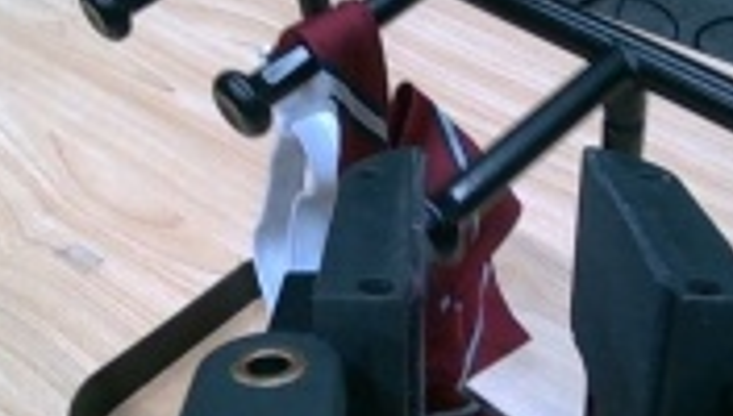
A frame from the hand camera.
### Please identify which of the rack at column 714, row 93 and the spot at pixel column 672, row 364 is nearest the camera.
Should be the spot at pixel column 672, row 364.

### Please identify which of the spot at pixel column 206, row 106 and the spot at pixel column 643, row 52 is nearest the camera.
Should be the spot at pixel column 643, row 52.

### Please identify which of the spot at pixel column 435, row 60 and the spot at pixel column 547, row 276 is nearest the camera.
Should be the spot at pixel column 547, row 276.

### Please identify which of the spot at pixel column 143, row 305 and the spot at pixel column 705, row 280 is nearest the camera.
Should be the spot at pixel column 705, row 280.

